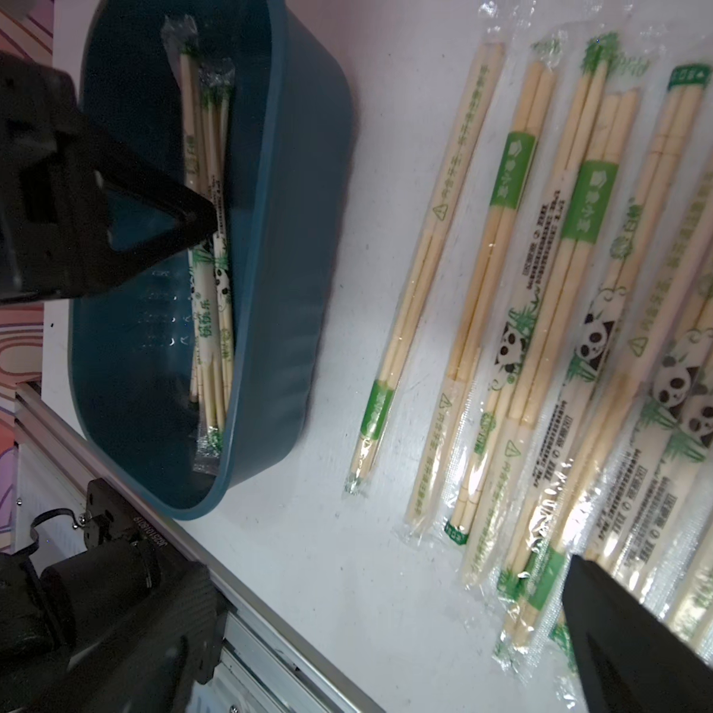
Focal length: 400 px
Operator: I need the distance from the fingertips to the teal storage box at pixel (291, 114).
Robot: 16.5 centimetres.
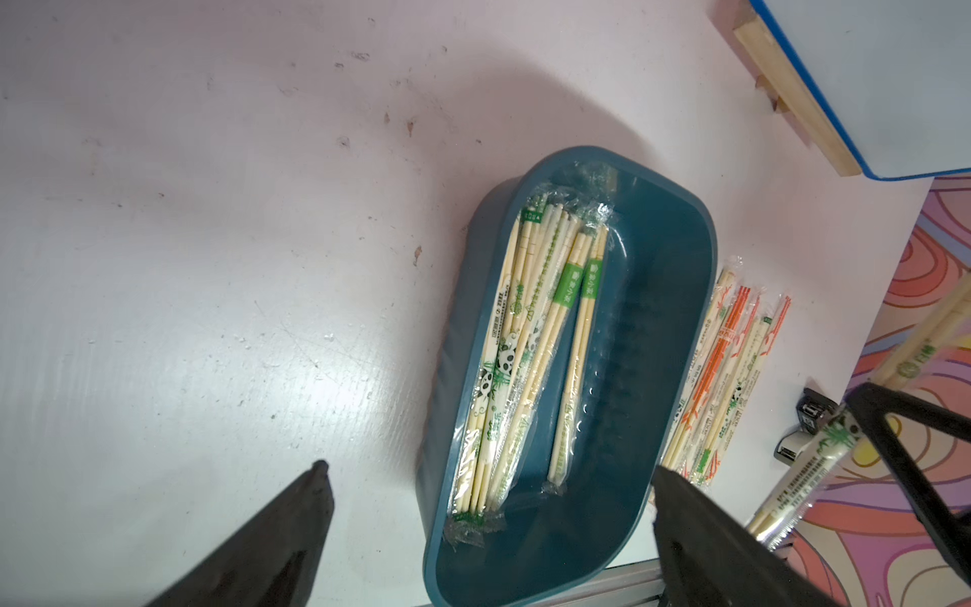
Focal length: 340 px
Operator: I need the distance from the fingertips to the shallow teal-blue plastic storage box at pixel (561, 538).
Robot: 20.1 centimetres.
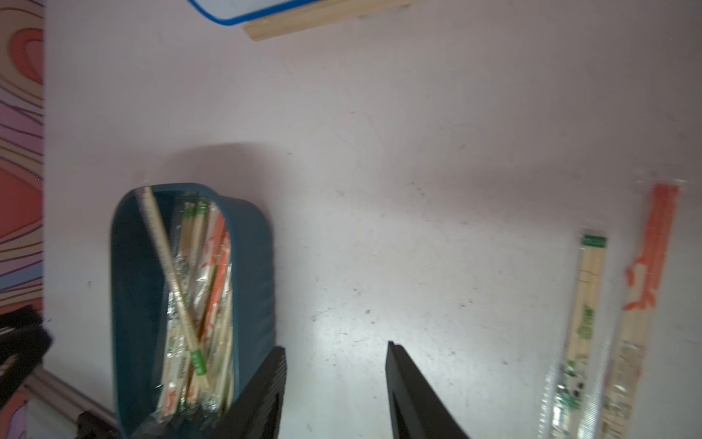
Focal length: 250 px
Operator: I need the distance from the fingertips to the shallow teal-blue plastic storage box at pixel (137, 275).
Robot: 28.4 centimetres.
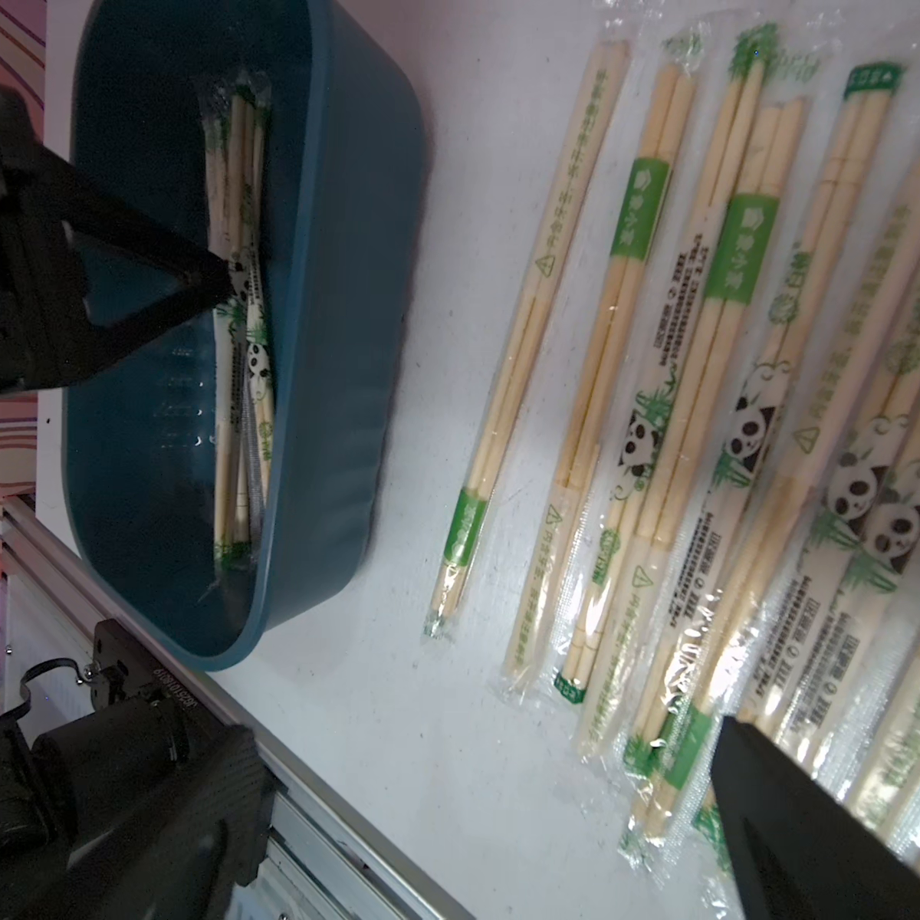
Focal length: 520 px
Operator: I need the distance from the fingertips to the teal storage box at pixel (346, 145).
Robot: 16.4 centimetres.
